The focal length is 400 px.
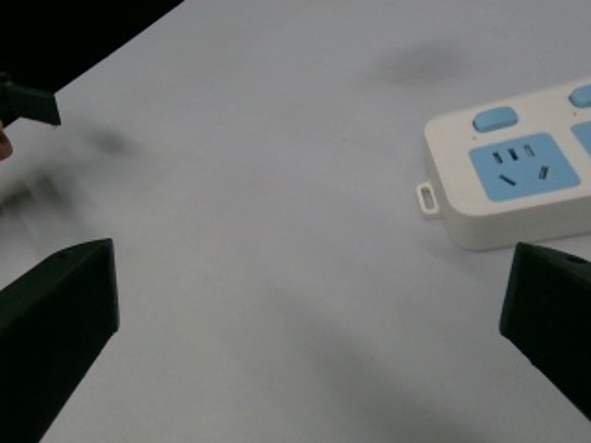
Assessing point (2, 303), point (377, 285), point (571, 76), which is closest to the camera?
point (2, 303)

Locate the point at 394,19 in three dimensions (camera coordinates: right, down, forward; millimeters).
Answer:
(83, -171, 345)

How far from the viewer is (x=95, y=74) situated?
491 mm

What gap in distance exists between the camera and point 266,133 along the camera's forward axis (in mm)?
301

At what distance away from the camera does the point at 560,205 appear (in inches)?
6.59

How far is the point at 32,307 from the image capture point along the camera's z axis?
0.063 meters

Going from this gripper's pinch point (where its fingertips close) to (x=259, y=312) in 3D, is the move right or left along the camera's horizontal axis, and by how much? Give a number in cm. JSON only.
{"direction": "left", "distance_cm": 2.0}

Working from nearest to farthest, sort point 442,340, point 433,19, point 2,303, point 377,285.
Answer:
point 2,303
point 442,340
point 377,285
point 433,19

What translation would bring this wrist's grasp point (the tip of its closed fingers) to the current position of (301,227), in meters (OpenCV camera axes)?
(0.003, -0.003, 0.122)

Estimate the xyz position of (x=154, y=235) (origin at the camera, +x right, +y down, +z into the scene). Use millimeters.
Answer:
(-98, 10, 270)

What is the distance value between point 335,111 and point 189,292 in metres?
0.162

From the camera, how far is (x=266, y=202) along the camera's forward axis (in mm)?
256

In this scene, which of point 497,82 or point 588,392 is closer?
point 588,392

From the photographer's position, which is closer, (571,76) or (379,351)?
(379,351)

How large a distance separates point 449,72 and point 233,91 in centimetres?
17.7

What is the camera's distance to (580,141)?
179 mm

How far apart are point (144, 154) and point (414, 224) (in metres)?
0.236

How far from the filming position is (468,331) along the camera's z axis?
0.172 meters

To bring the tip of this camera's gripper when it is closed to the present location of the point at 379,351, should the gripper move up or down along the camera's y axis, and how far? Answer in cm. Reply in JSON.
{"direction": "down", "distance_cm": 5.0}

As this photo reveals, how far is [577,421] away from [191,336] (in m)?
0.167

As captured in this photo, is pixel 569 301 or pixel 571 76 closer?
pixel 569 301

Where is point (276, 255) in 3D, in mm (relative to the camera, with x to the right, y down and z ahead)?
(-11, 19, 228)

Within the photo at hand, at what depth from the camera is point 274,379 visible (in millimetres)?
184

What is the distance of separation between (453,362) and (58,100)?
1.730 ft

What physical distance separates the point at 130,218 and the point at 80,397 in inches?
5.02

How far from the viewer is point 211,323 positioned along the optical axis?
213 millimetres

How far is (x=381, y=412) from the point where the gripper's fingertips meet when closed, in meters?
0.092
